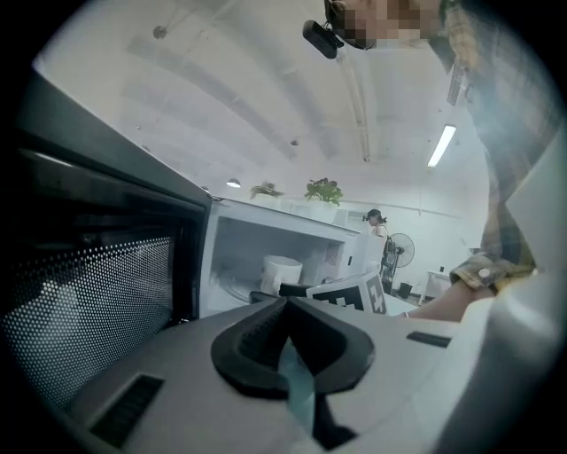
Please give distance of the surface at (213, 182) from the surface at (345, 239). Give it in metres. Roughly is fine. 5.9
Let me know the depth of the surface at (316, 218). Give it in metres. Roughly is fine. 0.4
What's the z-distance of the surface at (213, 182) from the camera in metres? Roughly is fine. 5.0
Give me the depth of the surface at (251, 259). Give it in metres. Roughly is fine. 0.5
